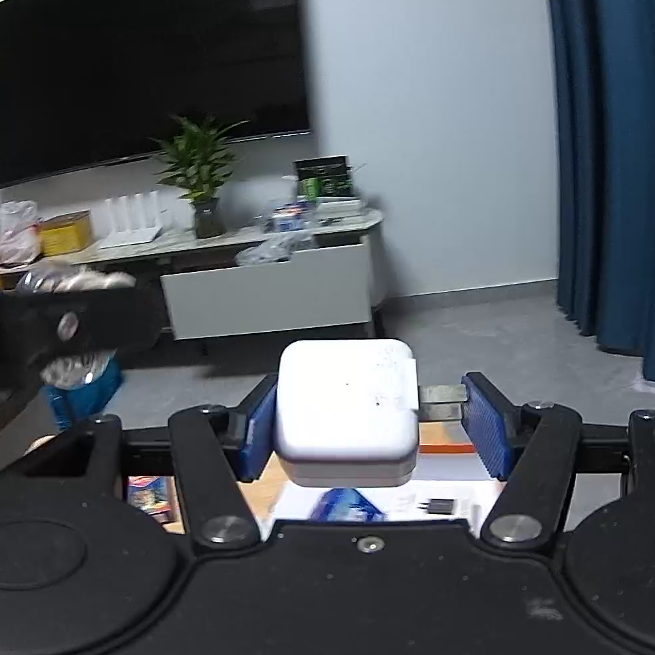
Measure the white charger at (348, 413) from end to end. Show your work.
Physical size ~ 3.6 cm
Opposite edges: (275, 415), (417, 413)
Size in the image = sqrt((417 - 275)**2 + (415 - 413)**2) = 142 px
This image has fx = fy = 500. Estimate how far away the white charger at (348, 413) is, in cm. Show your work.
Distance from the camera = focal length * physical size / size in the image = 500 * 3.6 / 142 = 12.7 cm
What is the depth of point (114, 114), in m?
1.583
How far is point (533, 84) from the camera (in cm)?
166.5
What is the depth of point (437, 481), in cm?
47.4
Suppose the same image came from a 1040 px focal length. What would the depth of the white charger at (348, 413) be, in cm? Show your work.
Distance from the camera = focal length * physical size / size in the image = 1040 * 3.6 / 142 = 26.4 cm
